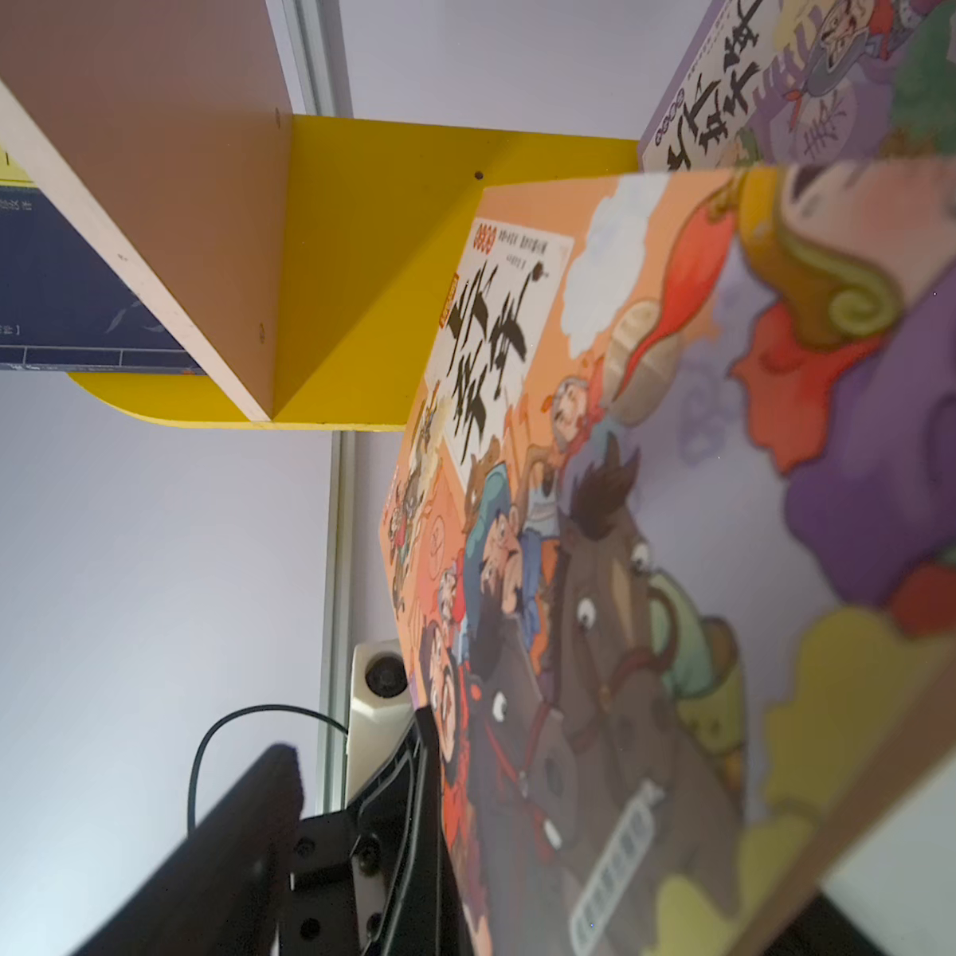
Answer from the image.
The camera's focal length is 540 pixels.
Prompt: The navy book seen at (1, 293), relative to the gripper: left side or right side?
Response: left

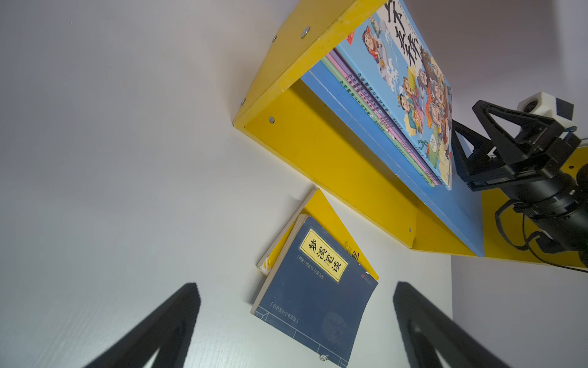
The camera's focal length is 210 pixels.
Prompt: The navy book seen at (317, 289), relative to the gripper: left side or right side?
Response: right

